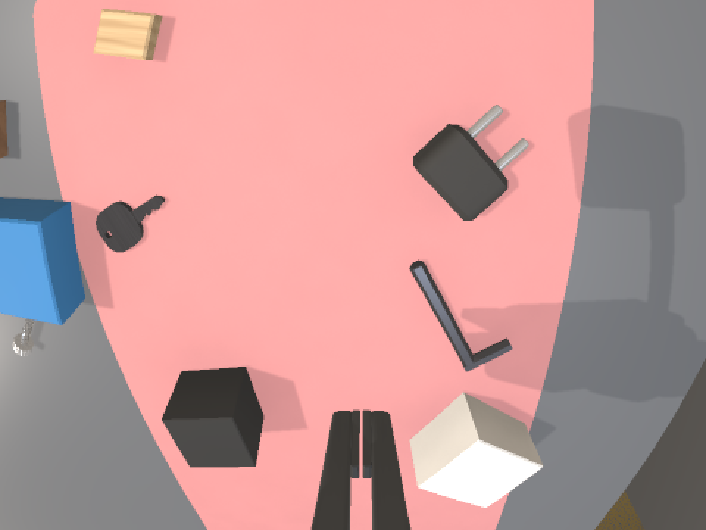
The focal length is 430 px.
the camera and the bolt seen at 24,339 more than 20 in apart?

no

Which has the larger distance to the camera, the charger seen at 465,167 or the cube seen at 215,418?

the cube

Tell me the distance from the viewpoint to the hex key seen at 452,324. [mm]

211 mm

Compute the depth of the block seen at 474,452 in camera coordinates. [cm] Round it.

21 cm

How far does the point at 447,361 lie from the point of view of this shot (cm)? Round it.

23 cm

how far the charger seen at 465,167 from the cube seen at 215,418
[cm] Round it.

16 cm

